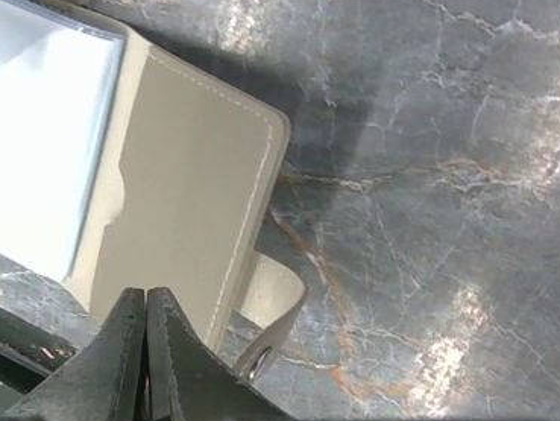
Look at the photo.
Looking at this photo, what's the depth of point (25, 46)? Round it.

Approximately 8 inches

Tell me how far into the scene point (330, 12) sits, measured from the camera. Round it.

Approximately 8 inches

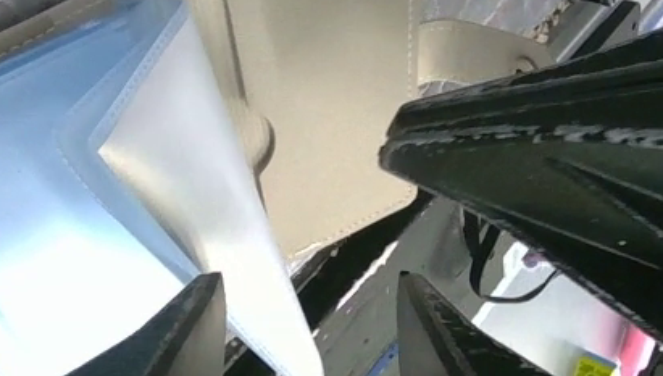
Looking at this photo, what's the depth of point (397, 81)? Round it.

Approximately 9 inches

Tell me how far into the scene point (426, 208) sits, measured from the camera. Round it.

Approximately 13 inches

